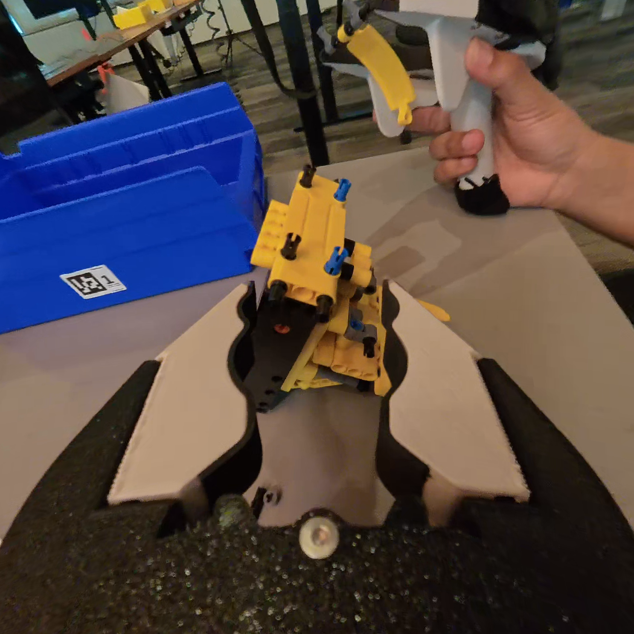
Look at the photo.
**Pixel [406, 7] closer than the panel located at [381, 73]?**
Yes.

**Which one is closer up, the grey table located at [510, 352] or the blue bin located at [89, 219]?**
The grey table.

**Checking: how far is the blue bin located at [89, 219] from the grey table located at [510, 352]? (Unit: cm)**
29.3cm.

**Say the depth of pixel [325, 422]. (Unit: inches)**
7.9in.

